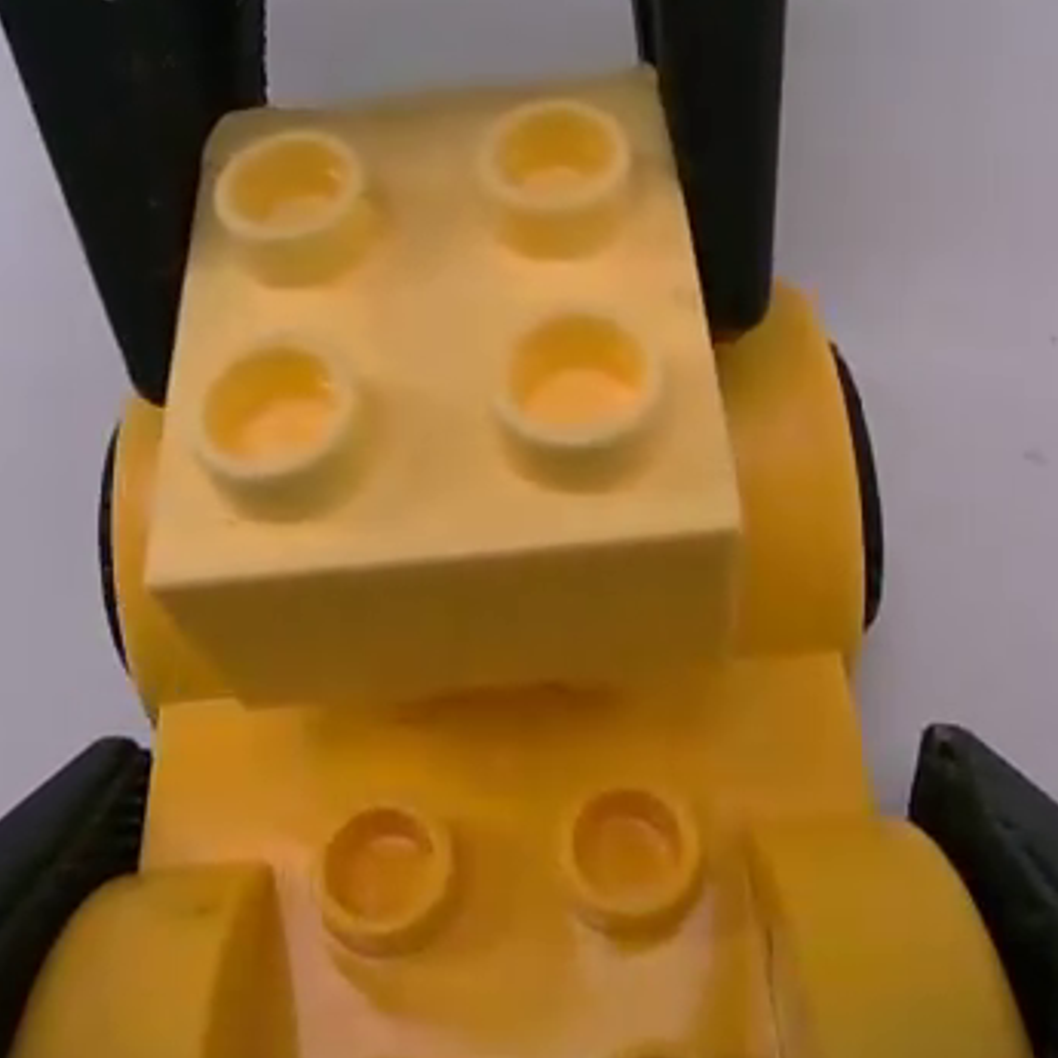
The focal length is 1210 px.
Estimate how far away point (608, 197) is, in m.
0.08
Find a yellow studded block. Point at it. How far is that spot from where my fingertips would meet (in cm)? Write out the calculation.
Where the fingertips would meet: at (530, 804), depth: about 9.5 cm
Yellow studded block: at (446, 470), depth: about 6.9 cm
Forward = object depth - fingertip depth = 6.9 - 9.5 = -2.6 cm
Right of the fingertips: about -0.5 cm
Down from the fingertips: about -2.9 cm
Distance = sqrt(forward^2 + right^2 + down^2) = sqrt((-2.6)^2 + (-0.5)^2 + (-2.9)^2) = 3.9 cm
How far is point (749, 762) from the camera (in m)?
0.08
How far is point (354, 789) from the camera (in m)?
0.08
